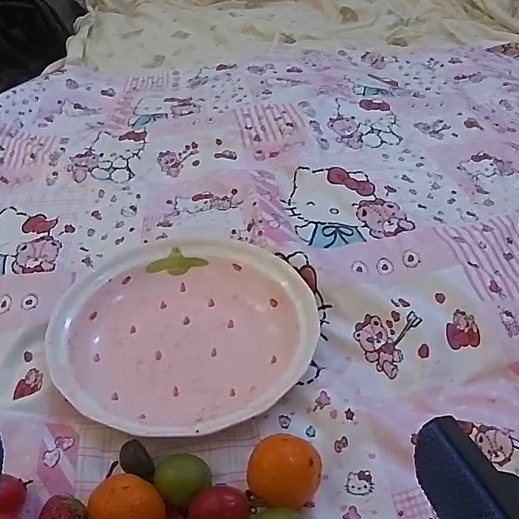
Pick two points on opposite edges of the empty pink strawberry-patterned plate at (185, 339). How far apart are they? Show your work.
Real size ≈ 19.9 cm
Edge pixels: (47, 372), (316, 304)
Size in the image = sqrt((316 - 47)^2 + (372 - 304)^2) = 277 px
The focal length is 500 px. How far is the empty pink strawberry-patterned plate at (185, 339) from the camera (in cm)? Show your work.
Depth = focal length * real size / size in the image = 500 * 19.9 / 277 = 35.9 cm
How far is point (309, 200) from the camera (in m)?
0.479
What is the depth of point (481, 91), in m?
0.662
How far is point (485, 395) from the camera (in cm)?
29.0
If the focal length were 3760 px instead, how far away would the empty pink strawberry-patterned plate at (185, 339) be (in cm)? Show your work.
Depth = focal length * real size / size in the image = 3760 * 19.9 / 277 = 270.1 cm
